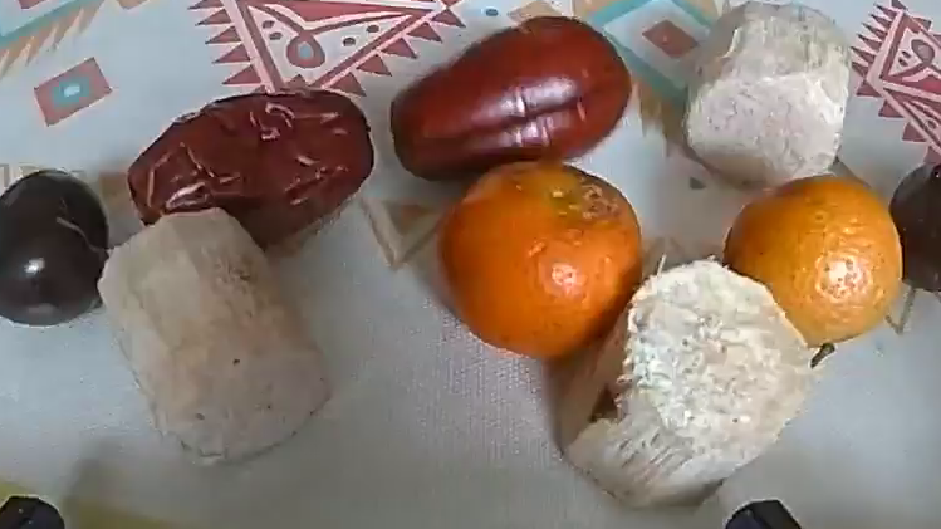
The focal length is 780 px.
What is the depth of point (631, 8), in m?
0.197
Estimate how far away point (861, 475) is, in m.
0.118
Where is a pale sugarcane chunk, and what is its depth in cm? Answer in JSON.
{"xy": [229, 372], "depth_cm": 10.2}
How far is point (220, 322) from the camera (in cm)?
10.3
